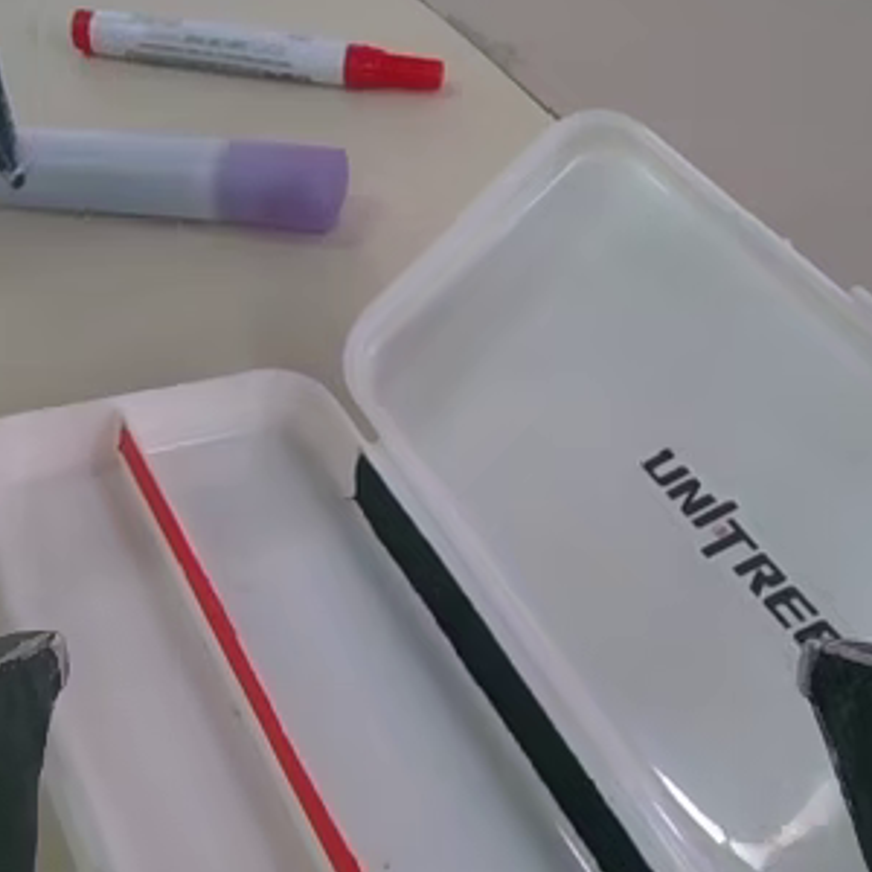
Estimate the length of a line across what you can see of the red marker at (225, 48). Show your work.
Real size ~ 12.5 cm
Endpoints: (70, 29), (442, 76)
Apparent size = sqrt((442 - 70)**2 + (76 - 29)**2) = 375 px
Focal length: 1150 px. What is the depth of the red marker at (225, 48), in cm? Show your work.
Depth = focal length * real size / apparent size = 1150 * 12.5 / 375 = 38.3 cm
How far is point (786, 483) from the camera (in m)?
0.198
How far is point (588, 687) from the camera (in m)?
0.217
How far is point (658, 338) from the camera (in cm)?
22.0
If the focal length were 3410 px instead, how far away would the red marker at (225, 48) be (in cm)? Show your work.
Depth = focal length * real size / apparent size = 3410 * 12.5 / 375 = 113.7 cm
